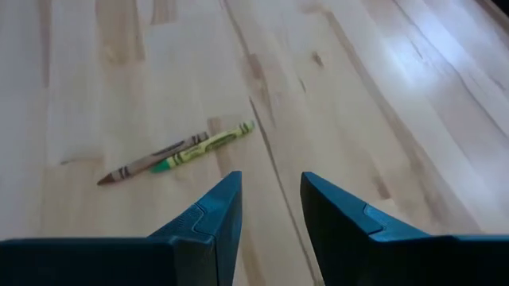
**From the wrist camera view, is the green-yellow crayon near (205, 147) on the gripper's left side?**
yep

**how much to nudge the hand left or right for the brown crayon near (141, 165)
Answer in a sentence.**
The lateral shift required before the jaws line up with the brown crayon near (141, 165) is 4 inches to the left.

**How much approach distance remains between the fingertips and the brown crayon near (141, 165)? Answer in a sentence.**
The axial distance from the jaws to the brown crayon near (141, 165) is 4 inches.

